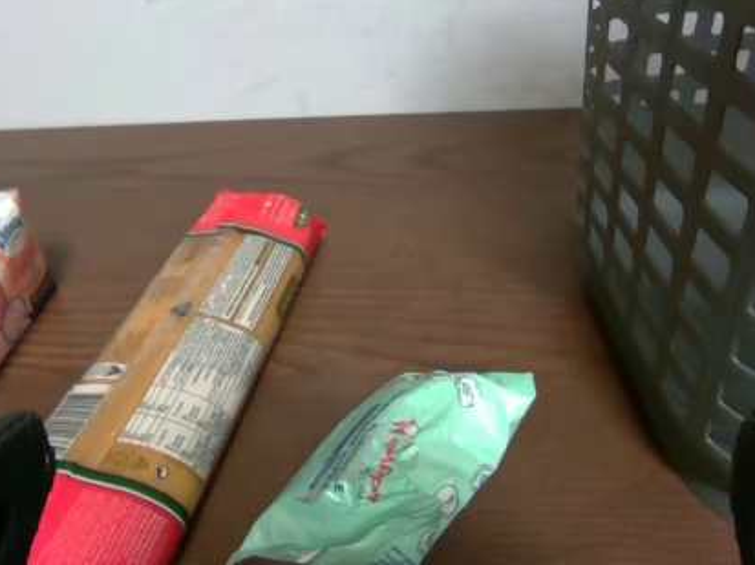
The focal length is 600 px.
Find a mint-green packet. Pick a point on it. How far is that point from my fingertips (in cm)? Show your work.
Where the fingertips would meet: pixel (328, 447), depth ≈ 9.5 cm
Mint-green packet: pixel (401, 465), depth ≈ 22.4 cm
Ahead = object depth − fingertip depth = 22.4 − 9.5 = 12.9 cm
Right of the fingertips ≈ 2.6 cm
Down from the fingertips ≈ 5.3 cm
Straight-line distance = √(ahead² + right² + down²) = √(12.9² + 2.6² + 5.3²) = 14.2 cm
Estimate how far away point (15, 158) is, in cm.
57.6
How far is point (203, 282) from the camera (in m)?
0.347
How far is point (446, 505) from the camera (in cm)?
22.8
